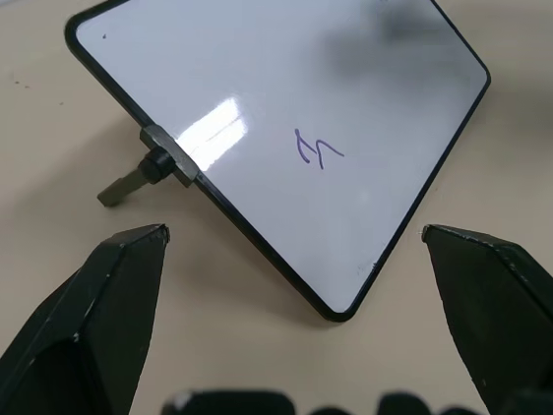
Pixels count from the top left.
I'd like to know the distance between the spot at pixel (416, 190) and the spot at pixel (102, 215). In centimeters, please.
approximately 20.5 centimeters
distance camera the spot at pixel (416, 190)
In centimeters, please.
approximately 25.4 centimeters
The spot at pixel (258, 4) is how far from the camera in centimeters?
approximately 22.8 centimeters
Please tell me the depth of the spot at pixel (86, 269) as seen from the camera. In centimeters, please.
approximately 6.9 centimeters
